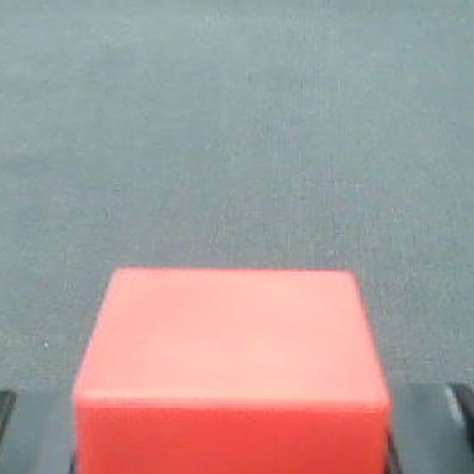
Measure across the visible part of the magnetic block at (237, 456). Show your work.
Physical size: about 3.5 cm
Edges: (73, 455), (388, 458)
Size in pixels = sqrt((388 - 73)^2 + (458 - 455)^2) = 315 px
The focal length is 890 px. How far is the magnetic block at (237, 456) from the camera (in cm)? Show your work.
Distance from the camera = focal length * physical size / size in pixels = 890 * 3.5 / 315 = 9.9 cm
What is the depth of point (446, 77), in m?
0.734
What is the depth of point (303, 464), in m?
0.102
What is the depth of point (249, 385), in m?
0.096
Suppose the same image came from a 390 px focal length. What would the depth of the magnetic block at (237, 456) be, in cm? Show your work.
Distance from the camera = focal length * physical size / size in pixels = 390 * 3.5 / 315 = 4.3 cm
